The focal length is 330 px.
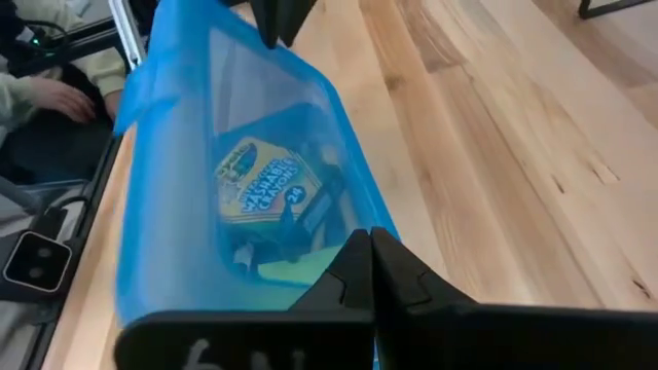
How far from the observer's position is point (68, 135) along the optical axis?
101.0 cm

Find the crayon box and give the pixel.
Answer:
(261, 185)

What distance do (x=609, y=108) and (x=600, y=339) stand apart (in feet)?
1.02

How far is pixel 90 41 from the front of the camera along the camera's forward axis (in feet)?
1.87

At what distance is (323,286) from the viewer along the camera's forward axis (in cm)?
6.7

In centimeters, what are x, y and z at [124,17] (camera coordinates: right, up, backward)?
(-31.0, 25.8, -50.1)

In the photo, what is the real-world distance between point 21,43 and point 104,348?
1.943 feet

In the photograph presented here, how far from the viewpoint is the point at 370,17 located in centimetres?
42.8

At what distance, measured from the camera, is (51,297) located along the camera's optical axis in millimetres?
280

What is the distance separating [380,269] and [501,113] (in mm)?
264

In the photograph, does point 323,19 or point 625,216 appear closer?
point 625,216

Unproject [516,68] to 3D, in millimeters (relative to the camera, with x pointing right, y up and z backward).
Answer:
(176, 114, -315)

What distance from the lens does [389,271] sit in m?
0.07

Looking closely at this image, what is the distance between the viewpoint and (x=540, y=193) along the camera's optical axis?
0.24 meters

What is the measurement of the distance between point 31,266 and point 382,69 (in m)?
0.37

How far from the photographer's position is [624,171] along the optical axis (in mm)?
234

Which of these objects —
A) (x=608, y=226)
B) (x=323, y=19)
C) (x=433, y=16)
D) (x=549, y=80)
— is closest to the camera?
(x=608, y=226)

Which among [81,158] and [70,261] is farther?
[81,158]
